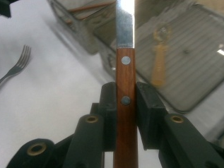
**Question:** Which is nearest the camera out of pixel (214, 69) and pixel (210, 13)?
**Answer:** Pixel (214, 69)

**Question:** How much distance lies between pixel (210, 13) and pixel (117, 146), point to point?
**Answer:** 34.8 centimetres

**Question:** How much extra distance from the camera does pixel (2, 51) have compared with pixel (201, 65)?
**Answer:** 6.7 centimetres

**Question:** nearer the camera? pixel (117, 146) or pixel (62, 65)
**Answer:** Pixel (117, 146)

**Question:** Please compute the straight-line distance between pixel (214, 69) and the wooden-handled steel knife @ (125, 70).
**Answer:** 21.9 centimetres

